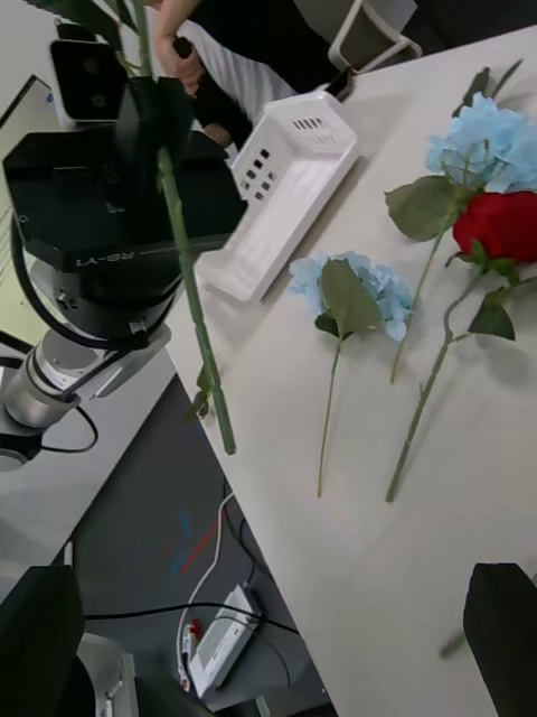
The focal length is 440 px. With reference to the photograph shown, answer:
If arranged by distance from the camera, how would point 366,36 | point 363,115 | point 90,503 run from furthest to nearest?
point 90,503 > point 366,36 > point 363,115

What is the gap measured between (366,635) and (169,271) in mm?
351

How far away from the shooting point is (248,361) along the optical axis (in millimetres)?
745

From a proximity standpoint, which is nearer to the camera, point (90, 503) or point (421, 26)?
point (421, 26)

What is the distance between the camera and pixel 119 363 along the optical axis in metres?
0.400

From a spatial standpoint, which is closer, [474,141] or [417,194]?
[474,141]

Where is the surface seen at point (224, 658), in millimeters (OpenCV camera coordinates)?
(-124, 964, 1408)

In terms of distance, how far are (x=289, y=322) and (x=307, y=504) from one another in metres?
0.299

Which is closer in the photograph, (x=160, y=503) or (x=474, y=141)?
(x=474, y=141)

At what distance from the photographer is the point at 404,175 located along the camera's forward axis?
2.073 ft

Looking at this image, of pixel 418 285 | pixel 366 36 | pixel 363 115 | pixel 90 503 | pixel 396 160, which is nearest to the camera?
pixel 418 285

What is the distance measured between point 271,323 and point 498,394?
41.7 centimetres

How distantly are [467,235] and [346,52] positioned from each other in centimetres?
121.2

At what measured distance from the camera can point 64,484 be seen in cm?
287.1

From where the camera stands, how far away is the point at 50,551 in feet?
9.938

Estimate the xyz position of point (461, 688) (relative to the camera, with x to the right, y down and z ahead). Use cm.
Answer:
(14.3, 23.6, 31.3)

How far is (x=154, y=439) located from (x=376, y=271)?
2415 millimetres

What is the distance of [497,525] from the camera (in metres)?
0.340

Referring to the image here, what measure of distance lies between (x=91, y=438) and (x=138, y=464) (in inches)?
14.31

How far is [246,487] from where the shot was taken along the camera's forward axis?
604 millimetres

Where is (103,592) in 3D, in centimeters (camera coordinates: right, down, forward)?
(-86.4, 125.9, 236.6)

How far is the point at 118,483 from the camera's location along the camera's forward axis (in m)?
2.842

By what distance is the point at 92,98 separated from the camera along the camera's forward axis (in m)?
0.247
